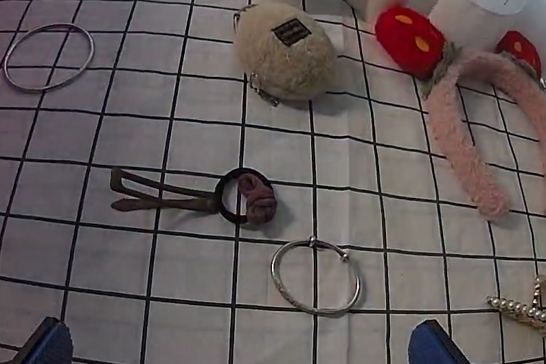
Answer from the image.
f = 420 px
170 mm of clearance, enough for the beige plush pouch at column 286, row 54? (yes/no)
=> yes
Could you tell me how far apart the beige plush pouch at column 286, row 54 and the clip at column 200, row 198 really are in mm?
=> 108 mm
